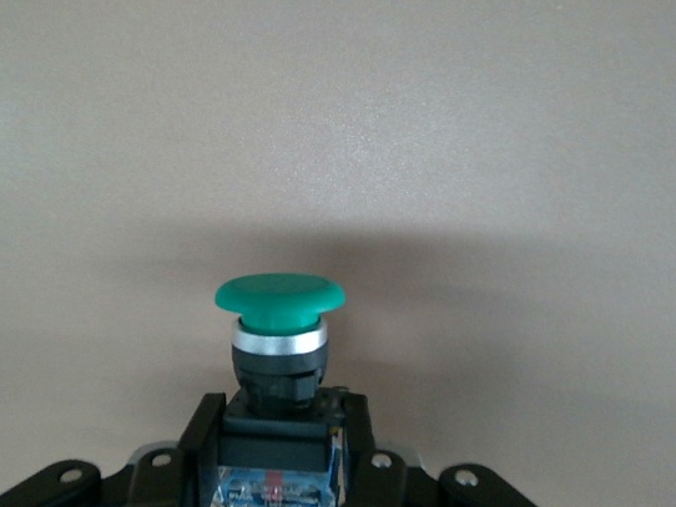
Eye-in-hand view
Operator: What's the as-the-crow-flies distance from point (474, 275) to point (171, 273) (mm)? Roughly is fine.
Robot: 136 millimetres
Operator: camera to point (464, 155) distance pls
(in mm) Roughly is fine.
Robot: 205 millimetres
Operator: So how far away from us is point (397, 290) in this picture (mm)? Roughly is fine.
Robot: 213 millimetres
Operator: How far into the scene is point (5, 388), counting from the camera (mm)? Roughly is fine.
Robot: 234 millimetres
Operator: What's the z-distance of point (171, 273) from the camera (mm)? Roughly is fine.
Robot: 221 millimetres
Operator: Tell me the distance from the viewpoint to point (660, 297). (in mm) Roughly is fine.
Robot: 204 millimetres
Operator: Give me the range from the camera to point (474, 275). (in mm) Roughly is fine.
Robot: 210 millimetres
